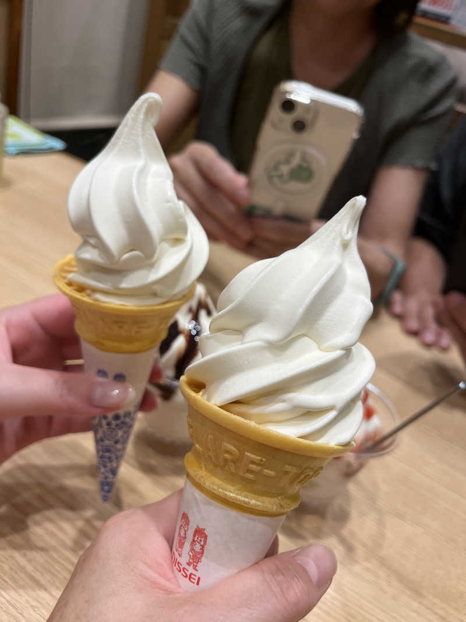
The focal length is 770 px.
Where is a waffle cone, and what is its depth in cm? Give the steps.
Position in the image: (248, 459)
Edge pixels: (189, 432), (303, 484)
Size in the image = √((303 - 189)² + (484 - 432)²) = 125 px
Real size ≈ 4.2 cm
Distance = focal length × real size / size in the image = 770 × 4.2 / 125 = 25.9 cm
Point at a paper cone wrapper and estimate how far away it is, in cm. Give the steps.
Position in the image: (115, 358)
Edge pixels: (72, 255), (108, 499)
Size in the image = √((108 - 72)² + (499 - 255)²) = 247 px
Real size ≈ 10.4 cm
Distance = focal length × real size / size in the image = 770 × 10.4 / 247 = 32.4 cm
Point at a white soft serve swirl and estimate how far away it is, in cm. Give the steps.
Position in the image: (295, 338)
Edge pixels: (264, 426), (357, 196)
Size in the image = √((357 - 264)² + (426 - 196)²) = 248 px
Real size ≈ 8.5 cm
Distance = focal length × real size / size in the image = 770 × 8.5 / 248 = 26.4 cm
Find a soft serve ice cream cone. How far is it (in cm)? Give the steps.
Position in the image: (128, 267)
Edge pixels: (106, 498), (143, 96)
Size in the image = √((143 - 106)² + (498 - 96)²) = 404 px
Real size ≈ 16.4 cm
Distance = focal length × real size / size in the image = 770 × 16.4 / 404 = 31.3 cm
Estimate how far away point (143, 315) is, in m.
0.31
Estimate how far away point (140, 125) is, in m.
0.32
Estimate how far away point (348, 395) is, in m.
0.26
